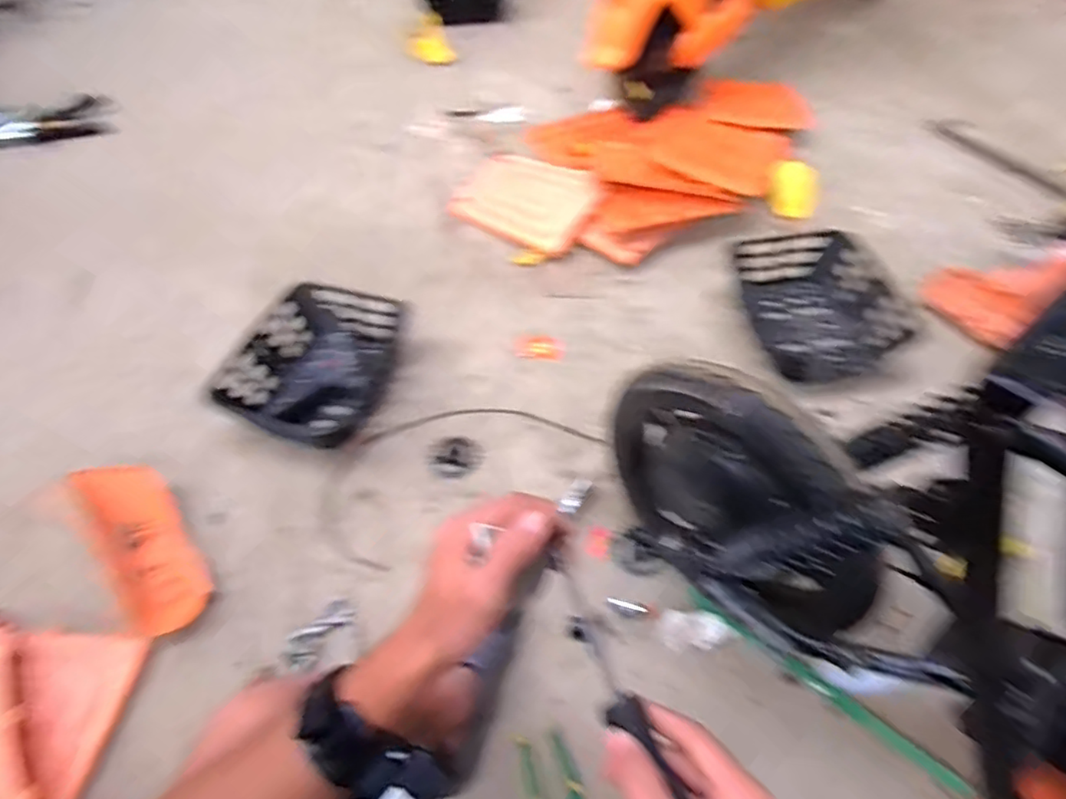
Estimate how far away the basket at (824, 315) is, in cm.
118.3
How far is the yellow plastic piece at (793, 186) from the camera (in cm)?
146.8
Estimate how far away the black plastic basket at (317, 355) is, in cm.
111.8
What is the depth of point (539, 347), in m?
1.218
